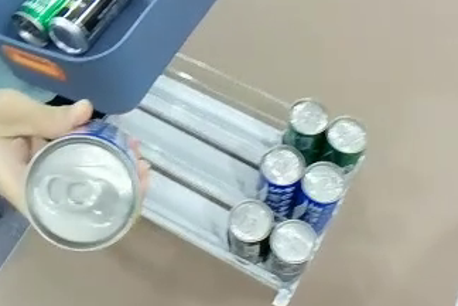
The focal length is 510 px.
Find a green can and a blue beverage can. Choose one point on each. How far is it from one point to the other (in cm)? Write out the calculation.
Green can: pixel (307, 123), depth ≈ 60.5 cm
Blue beverage can: pixel (323, 187), depth ≈ 56.9 cm
Offset in the image plane ≈ 7.7 cm
Depth offset = 60.5 − 56.9 = 3.6 cm
Total distance = √(offset in the image plane² + depth offset²) = √(7.7² + 3.6²) = 8.5 cm
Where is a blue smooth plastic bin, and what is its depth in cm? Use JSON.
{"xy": [109, 70], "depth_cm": 44.0}
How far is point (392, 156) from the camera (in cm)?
73.3
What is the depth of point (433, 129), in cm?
74.7
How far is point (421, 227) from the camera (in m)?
0.685
